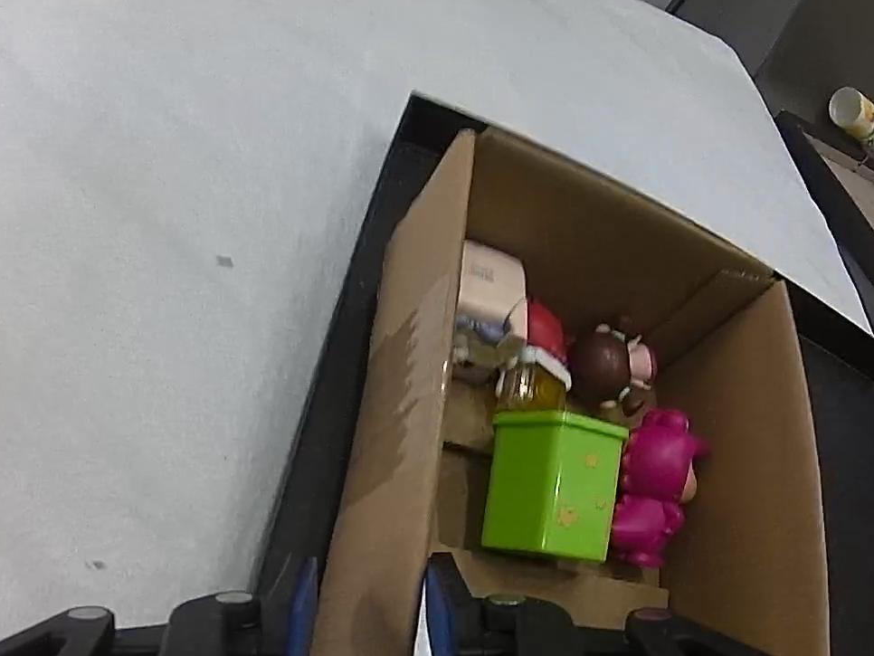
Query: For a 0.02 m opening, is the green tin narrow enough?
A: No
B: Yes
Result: A: No
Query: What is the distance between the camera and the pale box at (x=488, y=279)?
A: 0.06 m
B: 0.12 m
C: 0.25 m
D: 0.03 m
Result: C: 0.25 m
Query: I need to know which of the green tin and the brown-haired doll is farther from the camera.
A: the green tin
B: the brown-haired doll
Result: B: the brown-haired doll
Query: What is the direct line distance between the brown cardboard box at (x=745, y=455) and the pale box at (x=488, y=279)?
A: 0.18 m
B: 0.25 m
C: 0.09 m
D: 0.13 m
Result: D: 0.13 m
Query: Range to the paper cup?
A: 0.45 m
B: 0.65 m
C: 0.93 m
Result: B: 0.65 m
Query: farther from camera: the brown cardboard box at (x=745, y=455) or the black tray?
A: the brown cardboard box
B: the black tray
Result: B: the black tray
